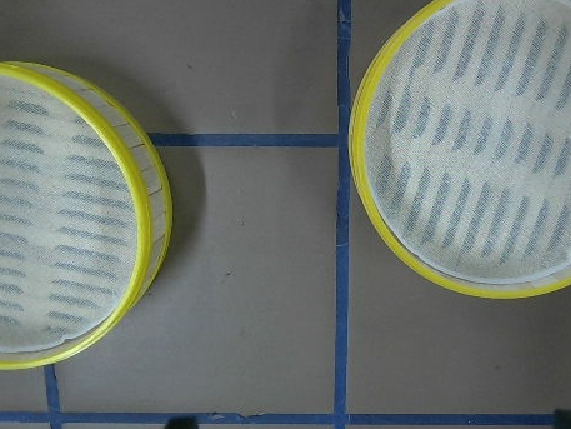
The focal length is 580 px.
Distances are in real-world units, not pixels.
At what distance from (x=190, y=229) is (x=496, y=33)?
0.906ft

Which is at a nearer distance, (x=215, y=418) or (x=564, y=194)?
(x=564, y=194)

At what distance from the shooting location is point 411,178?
43.3 cm

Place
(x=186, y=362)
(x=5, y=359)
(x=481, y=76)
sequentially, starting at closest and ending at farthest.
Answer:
(x=481, y=76) < (x=5, y=359) < (x=186, y=362)

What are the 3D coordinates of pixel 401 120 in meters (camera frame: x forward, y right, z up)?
(0.425, 0.086, 0.069)

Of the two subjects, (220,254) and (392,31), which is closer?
(392,31)

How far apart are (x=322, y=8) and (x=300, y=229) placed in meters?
0.171

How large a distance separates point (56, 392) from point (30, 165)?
200 millimetres

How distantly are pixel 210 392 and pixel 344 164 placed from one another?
0.224 m

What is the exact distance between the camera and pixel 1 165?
0.440 m

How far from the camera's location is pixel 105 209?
17.50 inches

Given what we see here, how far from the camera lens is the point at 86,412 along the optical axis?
0.512m

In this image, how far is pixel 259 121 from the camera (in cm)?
45.4

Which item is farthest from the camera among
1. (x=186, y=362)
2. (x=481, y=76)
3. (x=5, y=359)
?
(x=186, y=362)

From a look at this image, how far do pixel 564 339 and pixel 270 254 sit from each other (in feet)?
0.837

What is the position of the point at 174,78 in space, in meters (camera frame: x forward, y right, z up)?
(0.452, -0.084, 0.104)

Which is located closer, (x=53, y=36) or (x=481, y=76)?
(x=481, y=76)

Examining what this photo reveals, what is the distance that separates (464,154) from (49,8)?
329mm

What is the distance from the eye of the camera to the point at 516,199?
0.432 m

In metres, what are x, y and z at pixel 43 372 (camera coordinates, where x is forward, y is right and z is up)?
(0.507, -0.204, -0.133)

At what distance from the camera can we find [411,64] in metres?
0.417

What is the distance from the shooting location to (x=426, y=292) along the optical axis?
0.472 m

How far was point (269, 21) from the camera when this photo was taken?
1.441 ft
